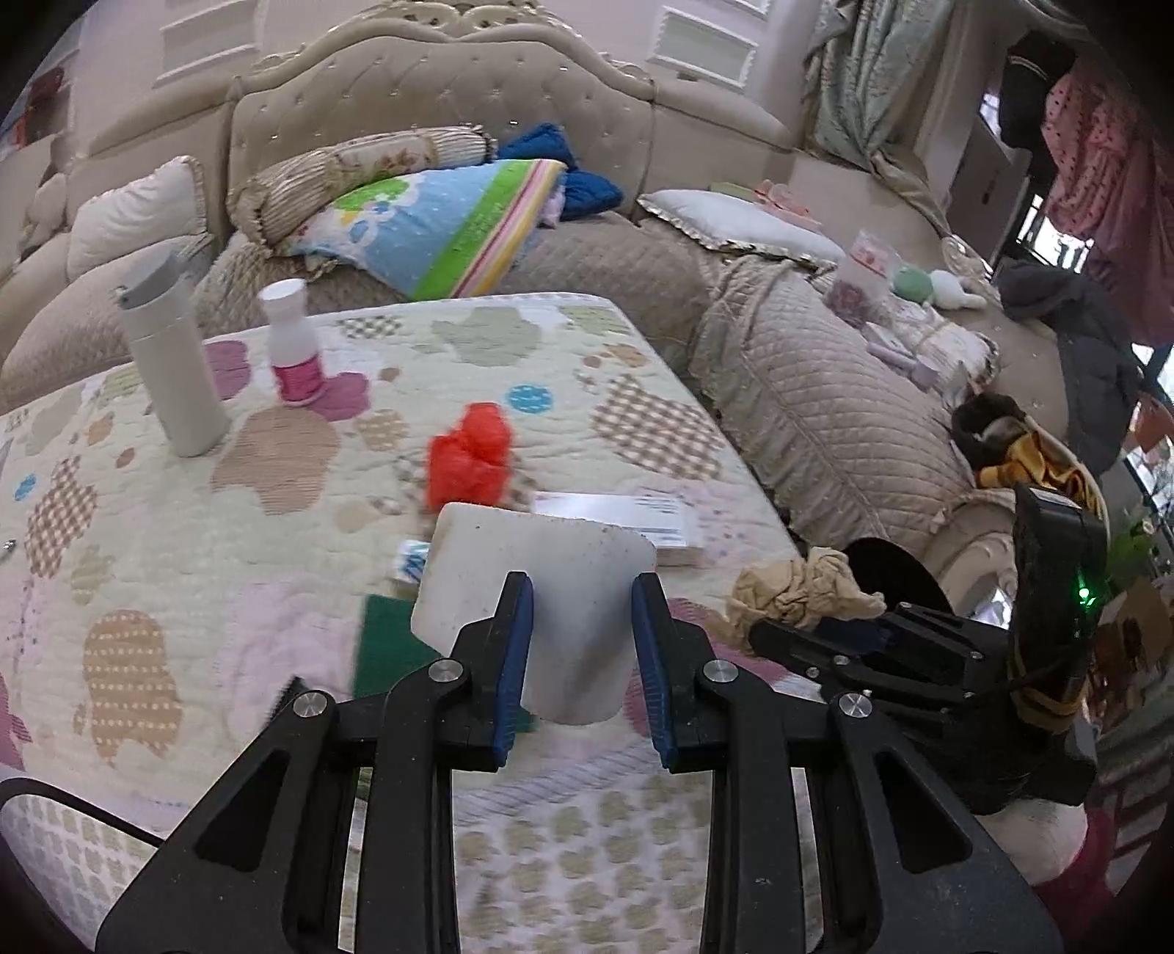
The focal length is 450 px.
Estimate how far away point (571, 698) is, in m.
0.112
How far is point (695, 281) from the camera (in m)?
1.133
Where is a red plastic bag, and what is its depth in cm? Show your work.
Location: (467, 459)
Endpoints: (429, 454), (507, 459)
Apparent size = √((507 - 429)² + (459 - 454)²) = 78 px
Real size ≈ 5.2 cm
Distance = focal length · real size / apparent size = 450 · 5.2 / 78 = 30.0 cm
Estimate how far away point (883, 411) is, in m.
0.766
